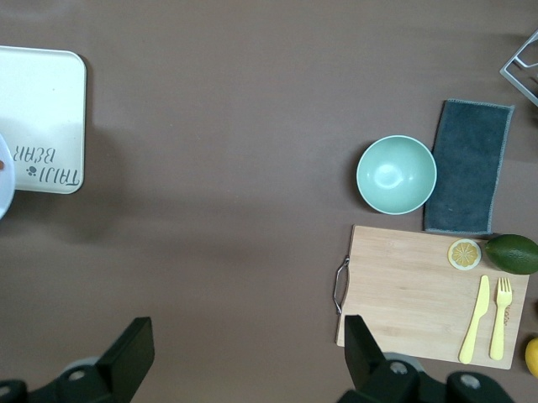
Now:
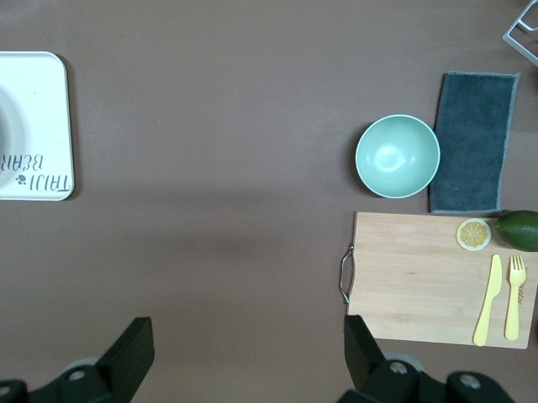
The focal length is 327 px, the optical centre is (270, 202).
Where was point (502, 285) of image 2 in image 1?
[489, 305]
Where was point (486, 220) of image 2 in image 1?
[477, 241]
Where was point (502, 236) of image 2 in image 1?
[491, 257]
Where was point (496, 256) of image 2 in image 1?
[485, 277]
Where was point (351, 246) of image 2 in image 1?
[347, 258]
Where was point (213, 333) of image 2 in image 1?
[206, 335]
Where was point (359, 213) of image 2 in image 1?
[356, 227]
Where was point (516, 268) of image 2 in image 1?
[503, 289]
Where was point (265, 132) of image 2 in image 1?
[272, 142]
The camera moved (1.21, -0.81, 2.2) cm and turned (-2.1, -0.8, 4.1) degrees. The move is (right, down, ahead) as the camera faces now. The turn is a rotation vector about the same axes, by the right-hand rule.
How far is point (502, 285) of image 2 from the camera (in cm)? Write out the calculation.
Match in image 1: (489, 305)
Lens distortion: small
With the camera's turn undone = (489, 305) rotated by (2.1, 0.8, -4.1) degrees = (500, 277)
Shift in y = 277 - 285 = -8 px, too small to triangulate
Depth by eye ~ 57.7 cm
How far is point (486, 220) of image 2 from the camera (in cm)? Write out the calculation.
Match in image 1: (477, 241)
Lens distortion: small
With the camera's turn undone = (477, 241) rotated by (2.1, 0.8, -4.1) degrees = (485, 214)
Shift in y = 214 - 220 = -6 px, too small to triangulate
Depth by eye ~ 56.3 cm
